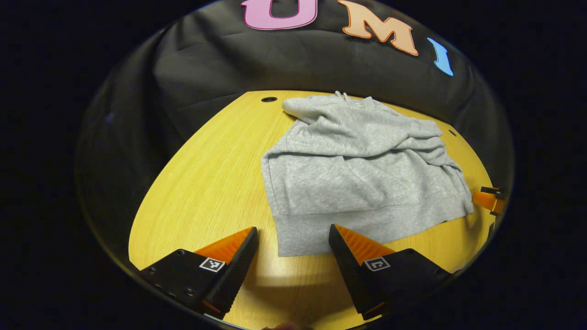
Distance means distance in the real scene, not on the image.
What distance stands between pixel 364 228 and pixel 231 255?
13.8cm

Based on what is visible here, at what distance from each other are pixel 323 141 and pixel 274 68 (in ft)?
1.43

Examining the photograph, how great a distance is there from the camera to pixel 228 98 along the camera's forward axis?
511 mm

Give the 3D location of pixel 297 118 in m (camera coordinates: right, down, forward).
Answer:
(0.009, -0.122, 0.306)

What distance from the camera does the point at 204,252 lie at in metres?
0.08

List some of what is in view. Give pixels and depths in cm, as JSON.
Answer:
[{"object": "garment", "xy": [357, 169], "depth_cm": 20.2}]

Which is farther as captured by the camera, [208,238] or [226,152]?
[226,152]

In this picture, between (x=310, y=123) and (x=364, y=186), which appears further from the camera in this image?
(x=310, y=123)

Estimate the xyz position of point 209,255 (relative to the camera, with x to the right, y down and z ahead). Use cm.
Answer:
(-6.1, 7.3, 7.5)

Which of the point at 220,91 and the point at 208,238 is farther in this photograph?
the point at 220,91

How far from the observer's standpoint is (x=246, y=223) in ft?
0.50

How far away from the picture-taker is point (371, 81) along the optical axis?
407 mm

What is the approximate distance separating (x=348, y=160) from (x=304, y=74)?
0.44 meters

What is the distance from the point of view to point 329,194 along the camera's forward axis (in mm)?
176

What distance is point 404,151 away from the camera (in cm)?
22.2

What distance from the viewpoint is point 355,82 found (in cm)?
43.2

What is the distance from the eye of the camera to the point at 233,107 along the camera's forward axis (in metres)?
0.40

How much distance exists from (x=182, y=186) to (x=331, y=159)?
9.54 inches
